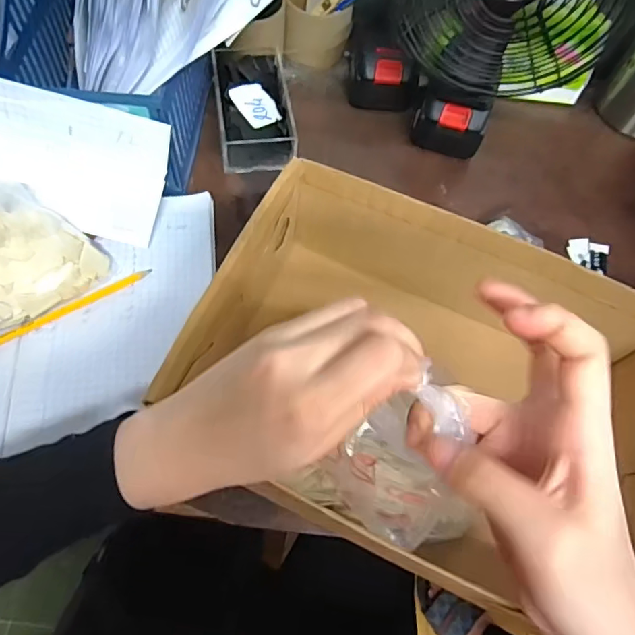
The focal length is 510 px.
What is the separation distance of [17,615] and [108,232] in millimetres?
903

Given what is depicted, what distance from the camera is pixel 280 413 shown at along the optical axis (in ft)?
0.715

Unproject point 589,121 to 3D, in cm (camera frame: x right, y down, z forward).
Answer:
(34.3, -25.0, 65.0)

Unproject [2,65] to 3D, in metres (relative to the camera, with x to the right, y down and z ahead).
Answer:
(-0.280, -0.224, 0.434)

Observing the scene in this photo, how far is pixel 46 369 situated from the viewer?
0.438m

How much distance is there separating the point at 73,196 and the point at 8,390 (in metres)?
0.189

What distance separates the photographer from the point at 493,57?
480mm

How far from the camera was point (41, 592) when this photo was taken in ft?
3.383

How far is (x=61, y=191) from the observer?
480 millimetres

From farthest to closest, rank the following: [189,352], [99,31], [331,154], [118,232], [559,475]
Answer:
[331,154] → [118,232] → [99,31] → [189,352] → [559,475]

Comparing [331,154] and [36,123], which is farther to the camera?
[331,154]

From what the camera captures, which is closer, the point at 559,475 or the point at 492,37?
the point at 559,475

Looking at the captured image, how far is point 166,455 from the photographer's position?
24.9 cm

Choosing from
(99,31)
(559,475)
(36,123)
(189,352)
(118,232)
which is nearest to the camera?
(559,475)

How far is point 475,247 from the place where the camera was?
0.423m

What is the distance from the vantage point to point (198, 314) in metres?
0.348

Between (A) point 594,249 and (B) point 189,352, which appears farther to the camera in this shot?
(A) point 594,249

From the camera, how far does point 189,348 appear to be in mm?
342

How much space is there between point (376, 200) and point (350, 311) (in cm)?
20.8

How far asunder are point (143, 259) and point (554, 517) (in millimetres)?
413

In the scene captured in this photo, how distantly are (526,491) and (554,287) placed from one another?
0.836 feet

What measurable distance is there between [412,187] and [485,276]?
177mm

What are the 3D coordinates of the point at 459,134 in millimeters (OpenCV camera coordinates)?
(154, -201, 556)
